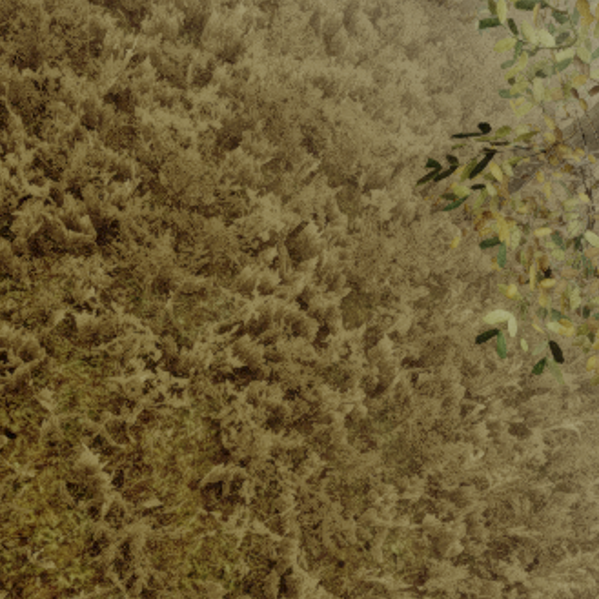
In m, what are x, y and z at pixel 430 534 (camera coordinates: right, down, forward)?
(1.15, 2.06, 4.82)

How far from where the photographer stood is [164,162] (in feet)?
18.1

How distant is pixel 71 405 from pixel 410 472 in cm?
277

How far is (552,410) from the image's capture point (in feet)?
18.7

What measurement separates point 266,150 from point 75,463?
3254 millimetres

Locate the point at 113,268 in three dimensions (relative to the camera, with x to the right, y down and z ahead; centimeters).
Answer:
(-139, -21, 488)

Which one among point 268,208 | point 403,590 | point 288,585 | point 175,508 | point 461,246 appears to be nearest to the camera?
point 175,508

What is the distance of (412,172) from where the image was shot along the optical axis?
21.3ft

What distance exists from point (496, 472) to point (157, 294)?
311 cm

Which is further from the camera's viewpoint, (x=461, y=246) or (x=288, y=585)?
(x=461, y=246)

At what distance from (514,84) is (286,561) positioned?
3.47 m

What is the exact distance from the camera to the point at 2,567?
372cm

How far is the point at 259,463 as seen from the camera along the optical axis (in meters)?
4.31

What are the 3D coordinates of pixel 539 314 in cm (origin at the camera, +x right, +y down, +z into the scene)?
(120, 7, 274)

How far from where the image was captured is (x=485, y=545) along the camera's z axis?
4800 mm

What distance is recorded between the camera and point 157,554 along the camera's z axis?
13.2 feet

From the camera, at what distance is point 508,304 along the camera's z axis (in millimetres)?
6022

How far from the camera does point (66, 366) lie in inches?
173

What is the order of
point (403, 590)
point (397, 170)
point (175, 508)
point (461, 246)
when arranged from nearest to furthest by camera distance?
1. point (175, 508)
2. point (403, 590)
3. point (461, 246)
4. point (397, 170)

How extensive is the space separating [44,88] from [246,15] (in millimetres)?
2277

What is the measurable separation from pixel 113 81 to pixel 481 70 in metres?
4.39

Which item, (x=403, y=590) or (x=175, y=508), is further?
(x=403, y=590)

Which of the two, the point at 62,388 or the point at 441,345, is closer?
the point at 62,388
